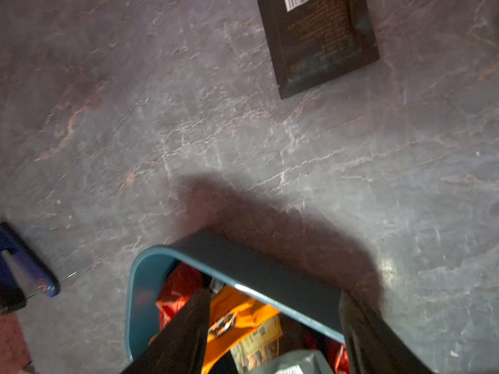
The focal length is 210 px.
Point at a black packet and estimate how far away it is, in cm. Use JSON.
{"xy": [321, 38], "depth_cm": 16.5}
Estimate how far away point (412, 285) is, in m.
0.182
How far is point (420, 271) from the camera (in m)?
0.178
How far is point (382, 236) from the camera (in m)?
0.182
